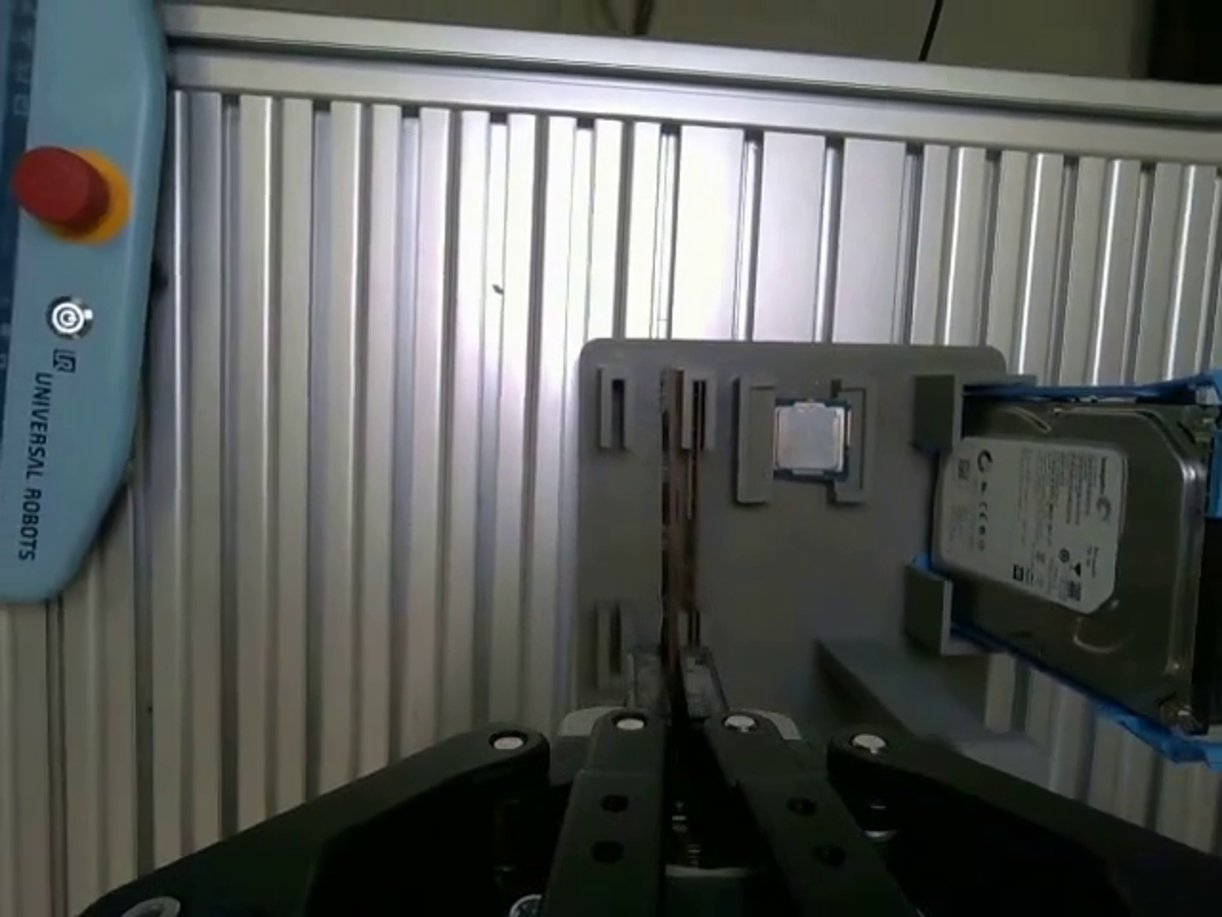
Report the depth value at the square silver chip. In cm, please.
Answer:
34.4cm
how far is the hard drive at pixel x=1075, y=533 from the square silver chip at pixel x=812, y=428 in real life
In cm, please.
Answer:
11.6cm
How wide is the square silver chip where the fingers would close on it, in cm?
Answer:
3.2cm
